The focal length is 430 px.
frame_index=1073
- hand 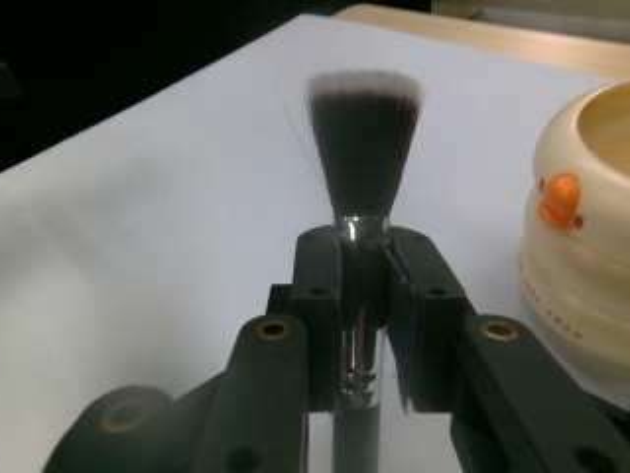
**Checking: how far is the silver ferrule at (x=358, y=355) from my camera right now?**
Close to 3.4 in.

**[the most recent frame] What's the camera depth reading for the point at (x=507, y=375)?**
2.2 in or so.

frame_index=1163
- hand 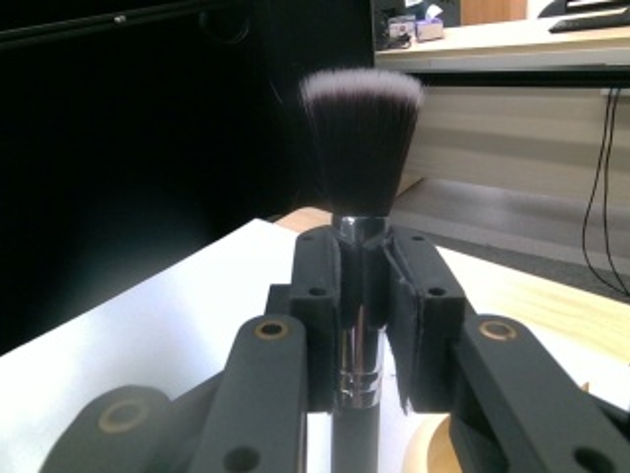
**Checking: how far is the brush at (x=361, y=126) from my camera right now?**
Looks like 3.0 in.

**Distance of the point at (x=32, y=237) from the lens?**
Close to 43.2 in.

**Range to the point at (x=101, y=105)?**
The camera is 44.8 in from the point at (x=101, y=105).

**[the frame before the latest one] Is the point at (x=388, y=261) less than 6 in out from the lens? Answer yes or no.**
yes

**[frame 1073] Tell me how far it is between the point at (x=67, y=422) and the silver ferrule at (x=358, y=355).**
Estimated: 8.8 in.

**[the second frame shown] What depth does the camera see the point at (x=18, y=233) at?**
42.3 in, roughly.

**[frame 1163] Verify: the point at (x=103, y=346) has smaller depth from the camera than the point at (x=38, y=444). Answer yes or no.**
no

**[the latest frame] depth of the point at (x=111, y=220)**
That's 47.7 in.

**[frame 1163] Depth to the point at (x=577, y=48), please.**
I'd estimate 43.2 in.

